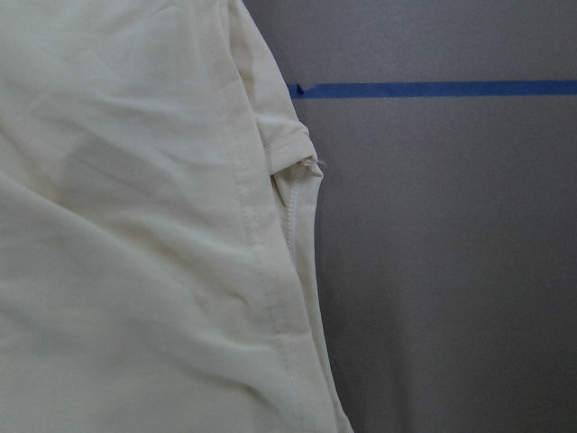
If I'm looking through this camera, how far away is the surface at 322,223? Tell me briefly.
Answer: Depth: 9.6 in.
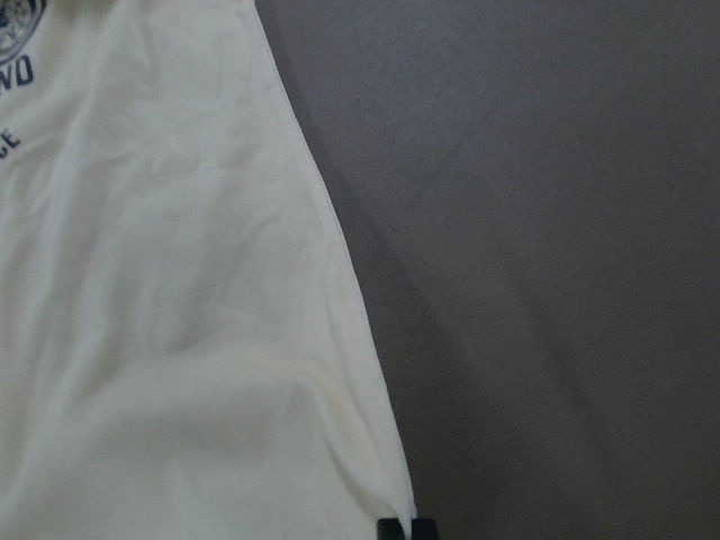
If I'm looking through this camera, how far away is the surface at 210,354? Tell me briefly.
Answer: Depth: 8.2 in.
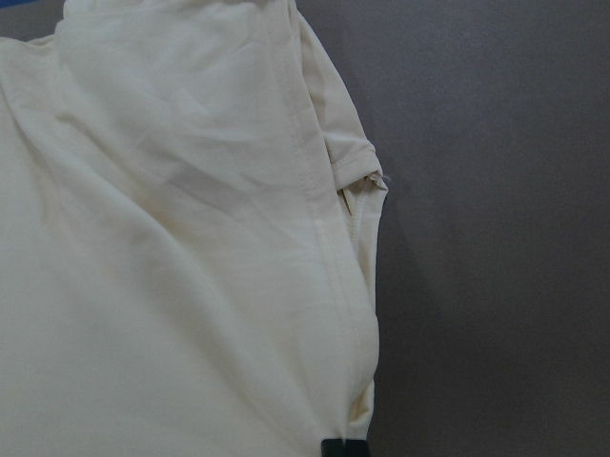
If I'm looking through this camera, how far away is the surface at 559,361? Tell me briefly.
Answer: Depth: 9.7 in.
